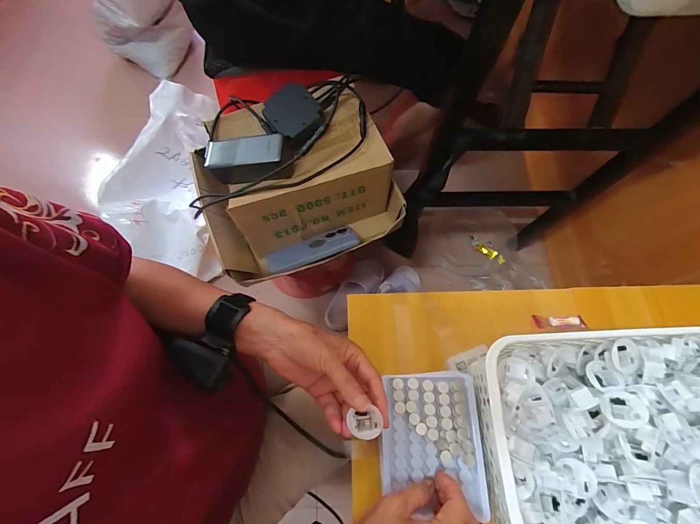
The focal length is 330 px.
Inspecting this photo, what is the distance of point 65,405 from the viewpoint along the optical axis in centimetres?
19.1

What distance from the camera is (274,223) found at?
54.2 cm

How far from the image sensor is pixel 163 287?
13.14 inches

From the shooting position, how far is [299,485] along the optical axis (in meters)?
0.42

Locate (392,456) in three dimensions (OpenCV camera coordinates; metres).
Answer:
(0.042, 0.195, 0.329)

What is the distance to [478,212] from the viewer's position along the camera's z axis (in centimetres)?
100.6

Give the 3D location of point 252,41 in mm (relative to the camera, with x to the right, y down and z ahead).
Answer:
(-160, -363, 540)

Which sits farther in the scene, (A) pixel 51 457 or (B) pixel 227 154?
(B) pixel 227 154

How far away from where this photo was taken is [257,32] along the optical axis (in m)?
0.52

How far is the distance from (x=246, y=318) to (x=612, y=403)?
0.35 metres

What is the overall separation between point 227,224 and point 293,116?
8.73 inches

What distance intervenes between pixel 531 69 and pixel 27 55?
1.88 meters

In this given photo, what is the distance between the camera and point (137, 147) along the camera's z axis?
2.903 feet

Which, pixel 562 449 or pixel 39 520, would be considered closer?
pixel 39 520

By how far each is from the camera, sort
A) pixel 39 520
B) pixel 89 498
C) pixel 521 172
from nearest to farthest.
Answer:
1. pixel 39 520
2. pixel 89 498
3. pixel 521 172

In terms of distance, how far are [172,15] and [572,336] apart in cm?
134.5

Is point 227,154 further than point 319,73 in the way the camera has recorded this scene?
No

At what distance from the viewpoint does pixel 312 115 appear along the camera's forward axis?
0.51 meters

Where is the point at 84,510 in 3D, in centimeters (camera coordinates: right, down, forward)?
(-16.7, 15.6, 20.6)

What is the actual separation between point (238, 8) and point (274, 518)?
2.320ft

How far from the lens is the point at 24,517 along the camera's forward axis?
0.567 feet

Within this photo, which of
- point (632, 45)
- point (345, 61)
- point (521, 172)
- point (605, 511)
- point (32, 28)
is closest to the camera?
point (605, 511)

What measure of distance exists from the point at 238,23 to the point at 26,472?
22.93 inches
